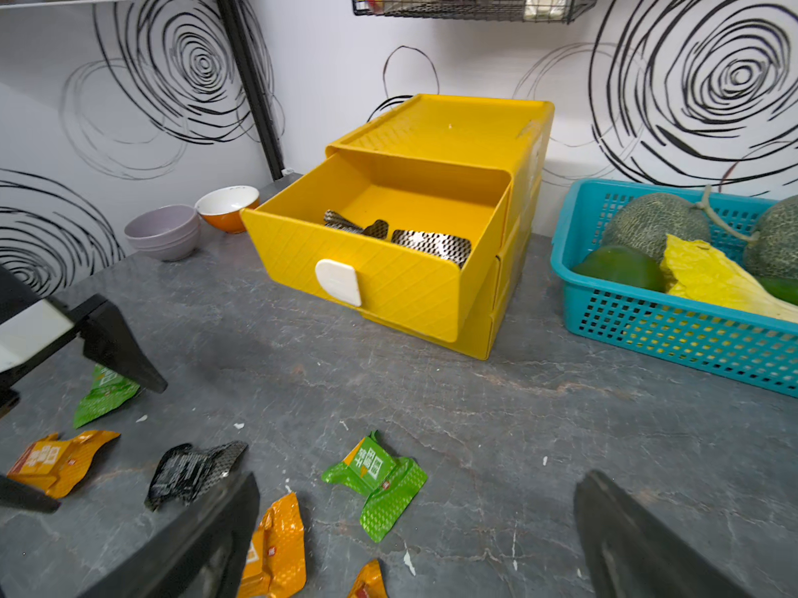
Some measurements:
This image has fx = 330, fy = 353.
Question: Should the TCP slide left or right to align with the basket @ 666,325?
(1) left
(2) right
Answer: 2

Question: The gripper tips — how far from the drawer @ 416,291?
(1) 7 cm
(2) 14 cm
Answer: 2

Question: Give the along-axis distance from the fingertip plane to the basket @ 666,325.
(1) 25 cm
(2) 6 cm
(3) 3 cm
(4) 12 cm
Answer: 1

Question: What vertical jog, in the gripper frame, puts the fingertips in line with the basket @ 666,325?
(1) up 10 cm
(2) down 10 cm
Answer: 2

